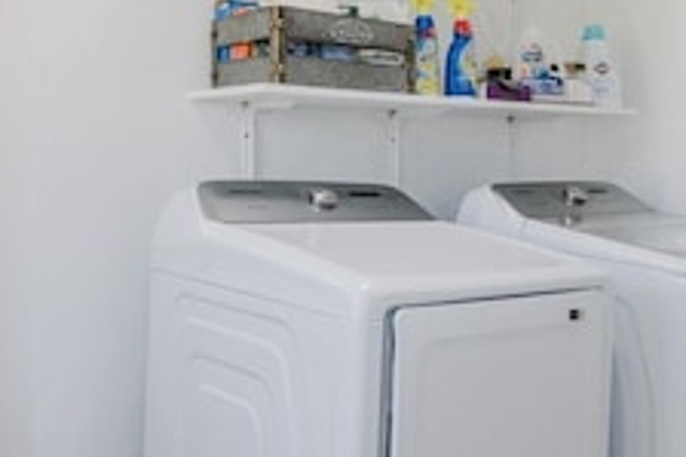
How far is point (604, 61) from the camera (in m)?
2.62
